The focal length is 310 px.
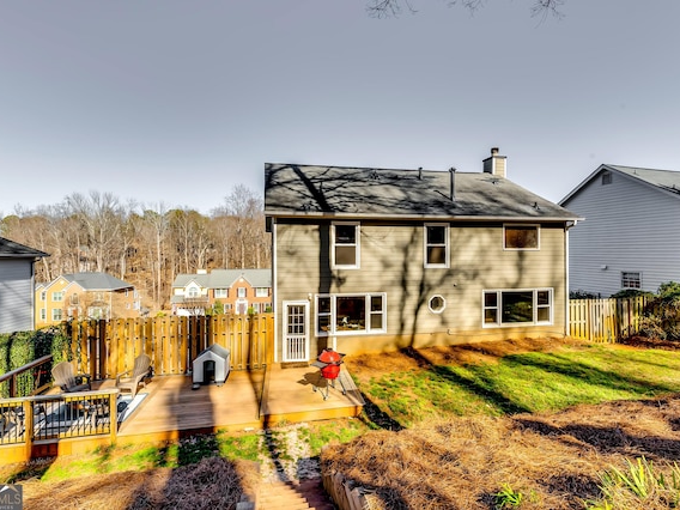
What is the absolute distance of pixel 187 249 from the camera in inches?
2045

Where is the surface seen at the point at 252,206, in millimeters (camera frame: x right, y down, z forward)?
(-15936, -8721, 55623)

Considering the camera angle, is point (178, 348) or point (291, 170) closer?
point (178, 348)

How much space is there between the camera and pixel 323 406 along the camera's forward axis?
6.63 meters

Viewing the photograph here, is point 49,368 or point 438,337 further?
point 438,337

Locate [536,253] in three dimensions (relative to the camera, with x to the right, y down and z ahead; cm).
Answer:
(727, -6, 1180)

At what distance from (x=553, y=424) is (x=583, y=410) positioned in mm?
1244

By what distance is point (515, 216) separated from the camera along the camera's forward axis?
1132 centimetres

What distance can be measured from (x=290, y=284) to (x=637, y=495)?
8295mm

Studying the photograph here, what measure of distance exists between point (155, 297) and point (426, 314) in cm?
4757

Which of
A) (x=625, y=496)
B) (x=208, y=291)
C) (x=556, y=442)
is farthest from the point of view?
(x=208, y=291)

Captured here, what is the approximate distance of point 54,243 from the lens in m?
46.1

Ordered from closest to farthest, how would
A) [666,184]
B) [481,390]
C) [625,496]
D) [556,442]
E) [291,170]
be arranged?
[625,496]
[556,442]
[481,390]
[291,170]
[666,184]

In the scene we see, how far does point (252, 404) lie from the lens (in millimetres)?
6866

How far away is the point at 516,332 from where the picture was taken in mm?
11557

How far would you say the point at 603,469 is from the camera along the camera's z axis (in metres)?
2.90

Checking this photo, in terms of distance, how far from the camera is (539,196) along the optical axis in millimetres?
13324

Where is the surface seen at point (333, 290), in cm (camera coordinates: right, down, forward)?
(-23, 114, 1004)

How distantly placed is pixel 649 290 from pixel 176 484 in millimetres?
20891

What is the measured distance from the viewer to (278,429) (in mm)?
6115

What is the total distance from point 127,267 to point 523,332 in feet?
184

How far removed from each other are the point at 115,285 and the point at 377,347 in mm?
36096

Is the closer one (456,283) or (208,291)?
(456,283)
